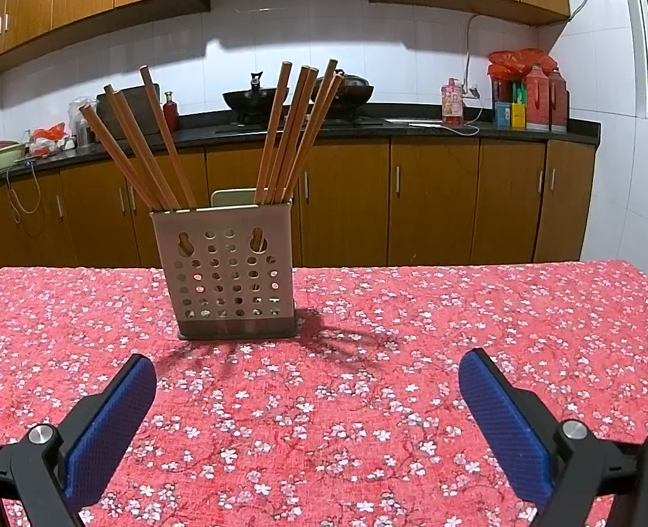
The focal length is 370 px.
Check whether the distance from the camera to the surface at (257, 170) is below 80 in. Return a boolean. True
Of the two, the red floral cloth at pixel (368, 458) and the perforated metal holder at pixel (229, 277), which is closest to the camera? red floral cloth
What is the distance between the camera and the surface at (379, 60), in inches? 70.1
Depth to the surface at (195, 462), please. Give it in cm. 22.7
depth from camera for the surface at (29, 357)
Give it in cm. 30.7
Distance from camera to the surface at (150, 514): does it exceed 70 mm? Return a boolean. True
